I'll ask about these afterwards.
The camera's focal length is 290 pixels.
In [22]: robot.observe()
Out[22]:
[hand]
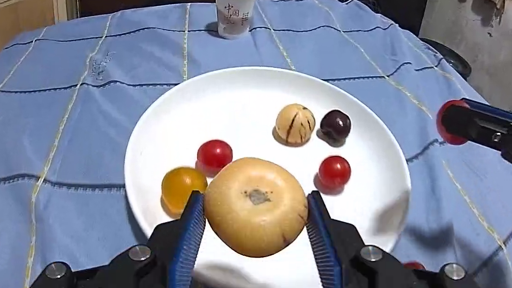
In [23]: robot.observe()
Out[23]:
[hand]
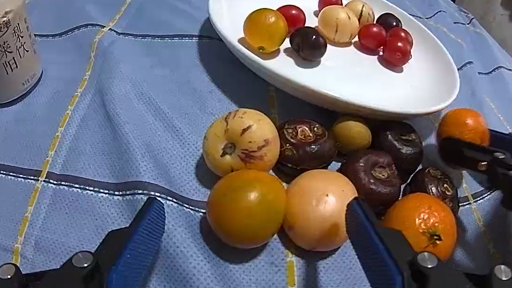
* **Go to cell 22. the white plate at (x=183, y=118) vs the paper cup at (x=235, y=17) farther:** the paper cup
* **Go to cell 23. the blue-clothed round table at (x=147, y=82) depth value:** 8.1 inches
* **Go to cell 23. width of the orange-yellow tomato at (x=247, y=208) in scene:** 1.4 inches
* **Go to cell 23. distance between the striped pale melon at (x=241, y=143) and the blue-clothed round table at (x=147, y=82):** 4.2 inches
